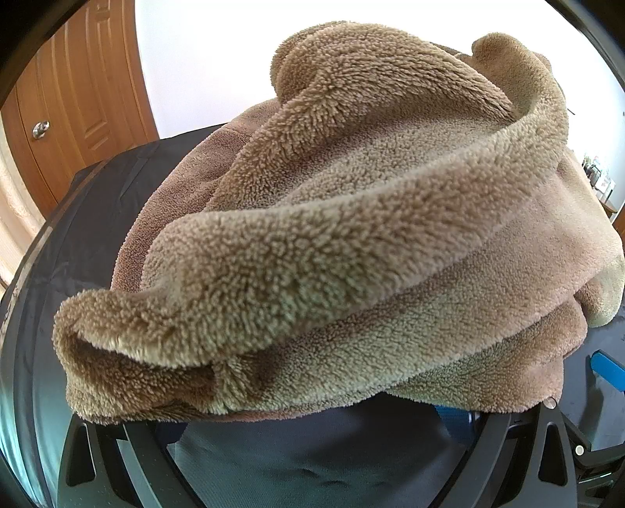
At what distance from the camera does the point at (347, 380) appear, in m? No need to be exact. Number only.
0.06
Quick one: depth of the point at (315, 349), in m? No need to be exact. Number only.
0.06
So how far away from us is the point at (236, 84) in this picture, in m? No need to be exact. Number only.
1.00
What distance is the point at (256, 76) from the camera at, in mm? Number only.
967
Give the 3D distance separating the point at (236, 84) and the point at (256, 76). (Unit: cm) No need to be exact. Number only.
12
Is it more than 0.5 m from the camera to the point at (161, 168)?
No
